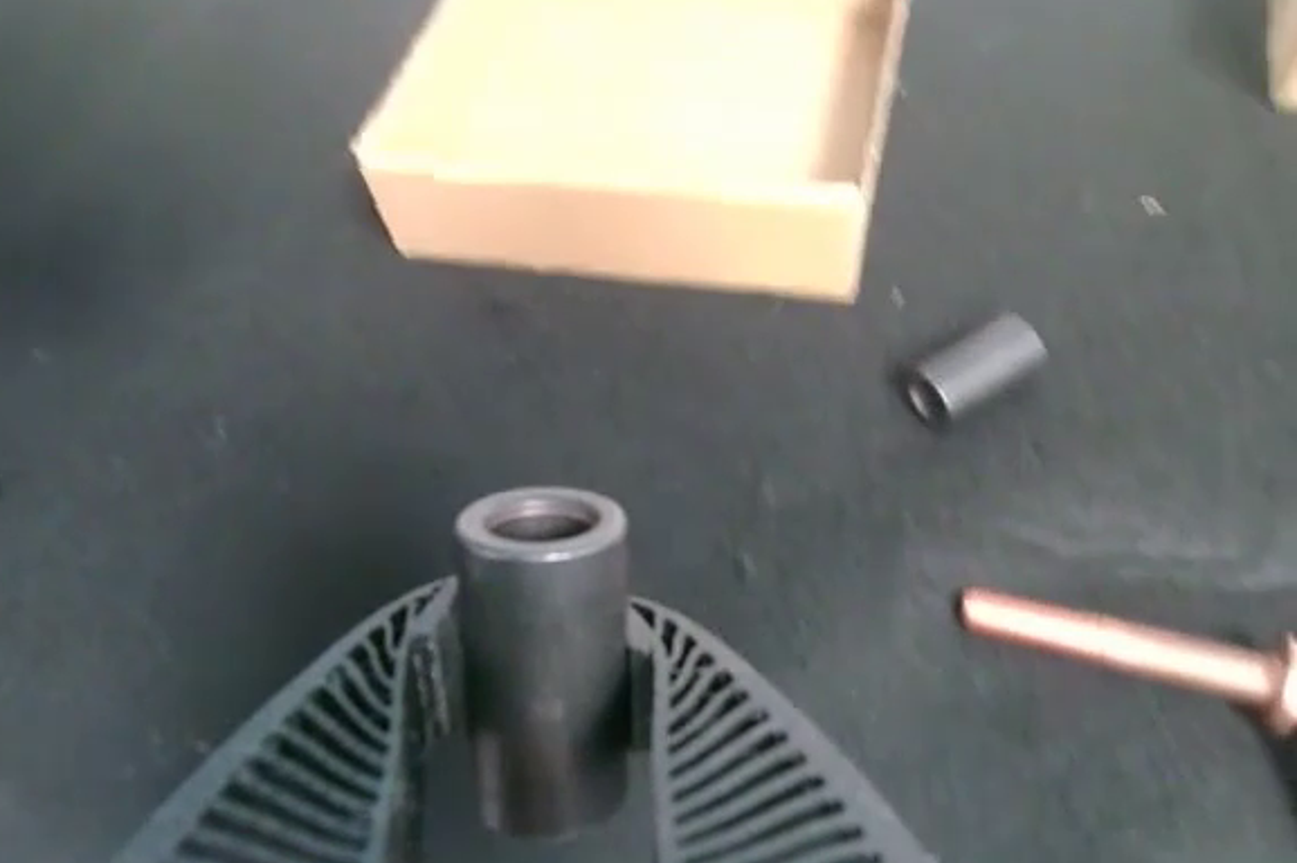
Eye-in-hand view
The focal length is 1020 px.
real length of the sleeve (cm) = 4.1
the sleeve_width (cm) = 1.9
